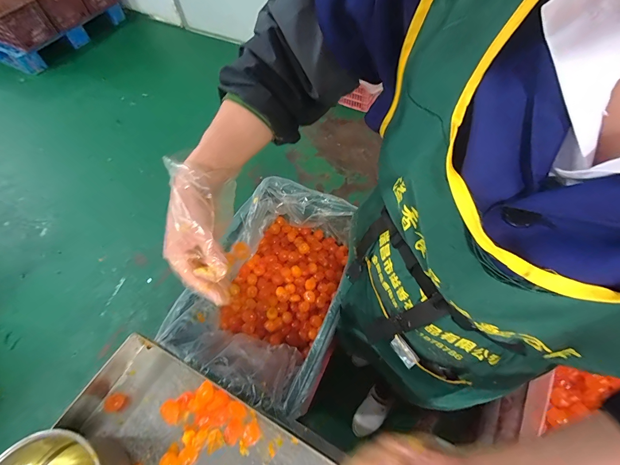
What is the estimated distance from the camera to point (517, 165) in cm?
18.5

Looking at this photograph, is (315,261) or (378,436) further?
(315,261)

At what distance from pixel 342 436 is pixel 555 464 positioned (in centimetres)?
116.7

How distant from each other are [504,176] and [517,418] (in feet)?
1.891

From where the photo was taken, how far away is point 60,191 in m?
1.791

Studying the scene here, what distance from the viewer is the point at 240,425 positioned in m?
0.427

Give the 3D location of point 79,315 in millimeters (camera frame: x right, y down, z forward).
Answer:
(-1064, 383, 1422)

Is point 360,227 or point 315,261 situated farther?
point 315,261

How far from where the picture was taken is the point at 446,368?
0.427m

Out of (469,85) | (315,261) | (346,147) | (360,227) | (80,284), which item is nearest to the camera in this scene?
(469,85)

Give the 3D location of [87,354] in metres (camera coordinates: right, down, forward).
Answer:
(-0.939, 0.517, 1.300)

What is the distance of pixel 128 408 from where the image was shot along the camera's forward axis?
454mm

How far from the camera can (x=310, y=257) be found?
0.857 m

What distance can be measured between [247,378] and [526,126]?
1.955 feet

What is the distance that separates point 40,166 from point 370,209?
7.534 ft

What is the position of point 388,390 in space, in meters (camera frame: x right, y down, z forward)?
(0.286, 0.579, 1.128)

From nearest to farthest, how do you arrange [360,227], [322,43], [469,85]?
1. [469,85]
2. [322,43]
3. [360,227]

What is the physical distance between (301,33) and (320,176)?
1.516m

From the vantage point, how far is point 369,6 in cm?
24.4

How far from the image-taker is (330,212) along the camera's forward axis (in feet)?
2.522

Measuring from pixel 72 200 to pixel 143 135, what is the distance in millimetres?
718

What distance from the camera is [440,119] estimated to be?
20.8 cm

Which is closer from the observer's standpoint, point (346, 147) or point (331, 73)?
point (331, 73)
